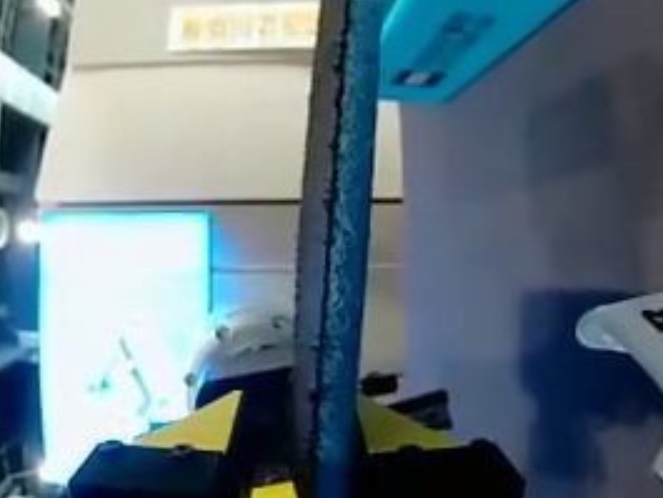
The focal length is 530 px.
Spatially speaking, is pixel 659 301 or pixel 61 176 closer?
pixel 659 301

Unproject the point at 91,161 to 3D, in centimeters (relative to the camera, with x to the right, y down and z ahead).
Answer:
(-93.2, -33.0, 188.0)

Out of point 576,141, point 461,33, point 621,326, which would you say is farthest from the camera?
point 461,33

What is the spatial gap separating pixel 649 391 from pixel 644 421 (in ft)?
0.076

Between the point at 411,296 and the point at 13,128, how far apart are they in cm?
683.5

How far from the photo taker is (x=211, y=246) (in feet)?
5.950

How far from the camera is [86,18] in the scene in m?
2.028

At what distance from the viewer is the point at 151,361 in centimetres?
174.2

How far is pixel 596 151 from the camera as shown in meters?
0.374

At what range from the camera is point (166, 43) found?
2068mm

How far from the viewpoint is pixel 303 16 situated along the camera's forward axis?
2.143m

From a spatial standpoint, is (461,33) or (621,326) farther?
(461,33)

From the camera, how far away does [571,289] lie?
16.59 inches

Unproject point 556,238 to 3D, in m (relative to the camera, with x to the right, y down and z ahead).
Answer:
(0.202, -0.006, 0.444)

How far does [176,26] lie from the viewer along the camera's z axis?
207.8 cm

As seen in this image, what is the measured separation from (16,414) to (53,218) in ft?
20.643

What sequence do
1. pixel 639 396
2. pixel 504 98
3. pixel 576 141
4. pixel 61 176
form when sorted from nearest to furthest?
1. pixel 639 396
2. pixel 576 141
3. pixel 504 98
4. pixel 61 176

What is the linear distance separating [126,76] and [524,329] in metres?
2.040

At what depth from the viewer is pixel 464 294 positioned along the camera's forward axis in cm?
66.3

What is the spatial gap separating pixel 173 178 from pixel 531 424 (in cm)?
168.2

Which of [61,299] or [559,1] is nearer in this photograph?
[559,1]

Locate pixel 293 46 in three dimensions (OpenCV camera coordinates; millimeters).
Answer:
(-154, -861, 2128)

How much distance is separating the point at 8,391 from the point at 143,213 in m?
6.100
